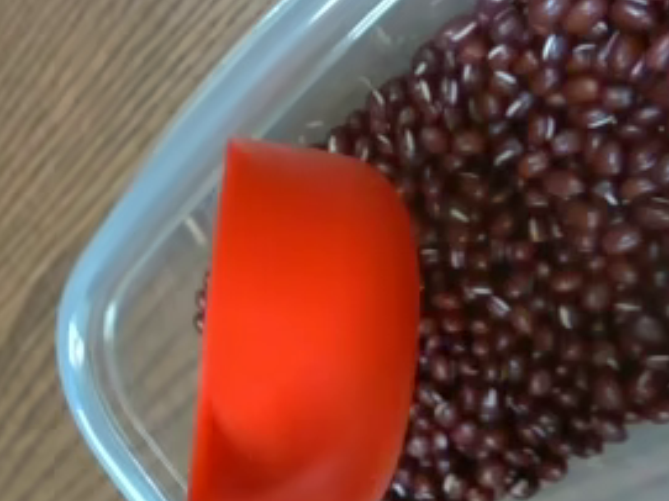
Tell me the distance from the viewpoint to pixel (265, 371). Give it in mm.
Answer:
Close to 98 millimeters.
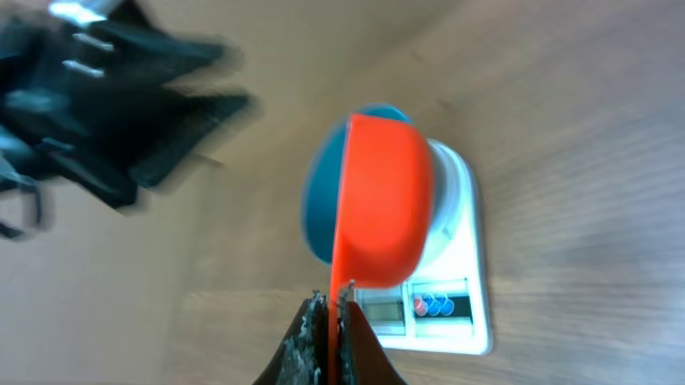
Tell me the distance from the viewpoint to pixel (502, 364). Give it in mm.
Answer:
Close to 282 millimeters.
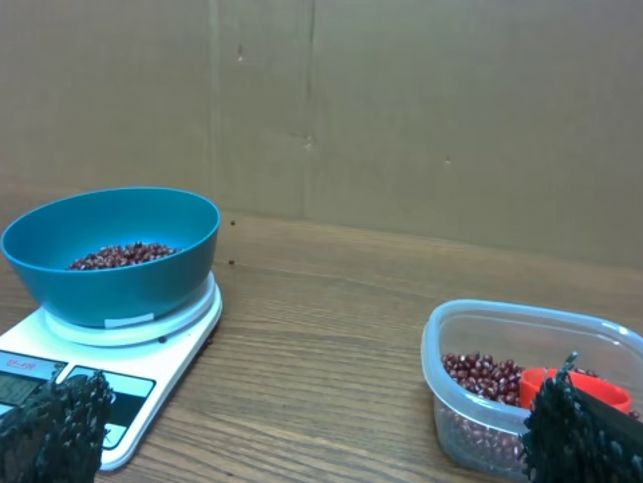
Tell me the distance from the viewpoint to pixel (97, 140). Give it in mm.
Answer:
Close to 676 millimeters.
